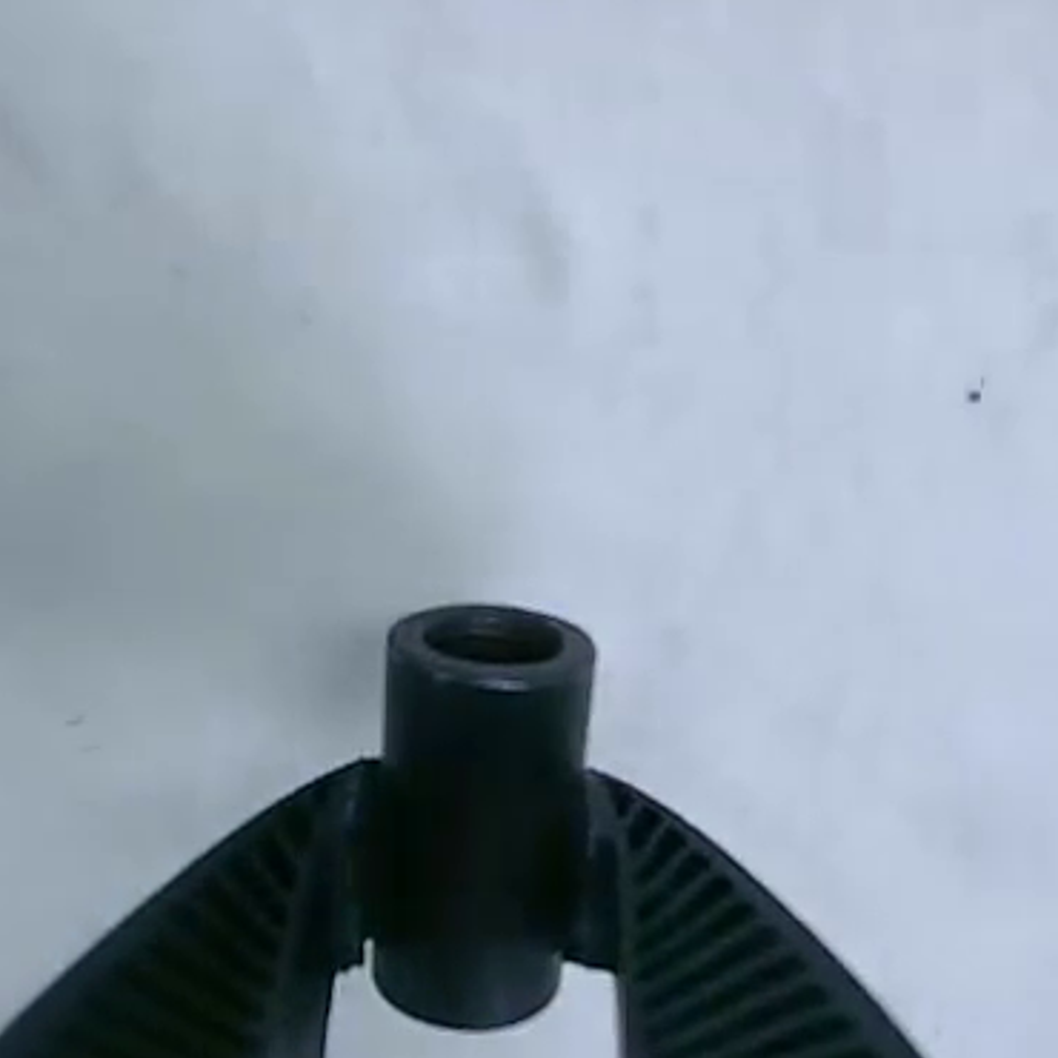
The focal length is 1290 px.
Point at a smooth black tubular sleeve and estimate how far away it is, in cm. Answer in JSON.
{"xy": [490, 699], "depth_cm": 11.0}
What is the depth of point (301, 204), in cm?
12.1
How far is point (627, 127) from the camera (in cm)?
11.6
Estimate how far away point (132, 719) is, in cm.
14.9
